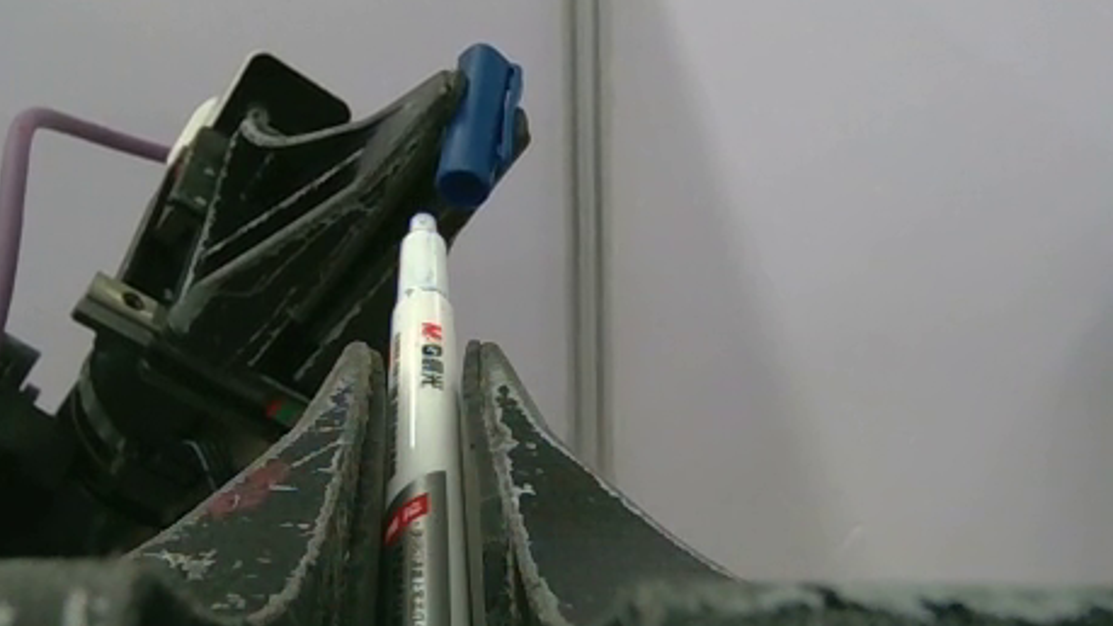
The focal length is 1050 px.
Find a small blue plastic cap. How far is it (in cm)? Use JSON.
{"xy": [478, 149], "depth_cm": 20.7}
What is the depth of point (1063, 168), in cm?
67.3
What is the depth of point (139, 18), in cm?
71.9
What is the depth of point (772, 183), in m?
0.84
